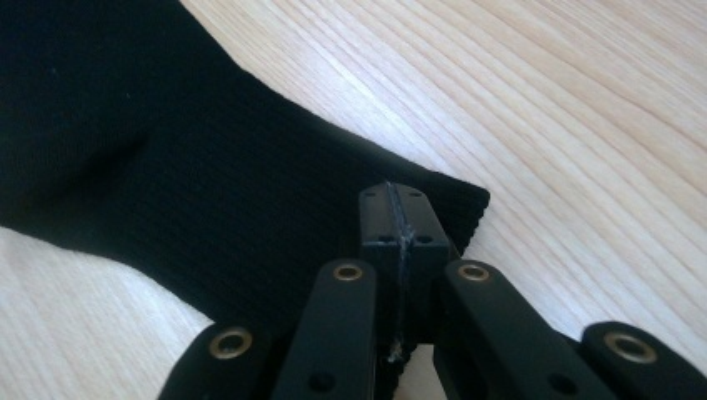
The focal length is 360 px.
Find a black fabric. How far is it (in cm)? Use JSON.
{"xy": [175, 174], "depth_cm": 10.2}
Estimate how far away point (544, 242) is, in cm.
11.6
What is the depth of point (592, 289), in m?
0.112
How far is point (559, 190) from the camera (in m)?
0.122
